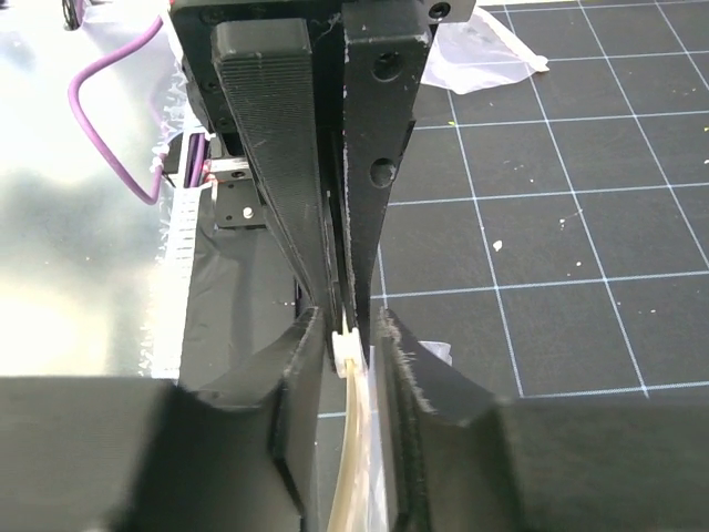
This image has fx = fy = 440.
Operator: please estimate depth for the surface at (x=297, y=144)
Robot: approximately 11.7 cm
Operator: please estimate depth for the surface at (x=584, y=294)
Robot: approximately 41.0 cm
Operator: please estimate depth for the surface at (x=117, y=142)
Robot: approximately 49.4 cm
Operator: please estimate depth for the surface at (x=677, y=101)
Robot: approximately 52.0 cm
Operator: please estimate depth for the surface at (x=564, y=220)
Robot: approximately 44.6 cm
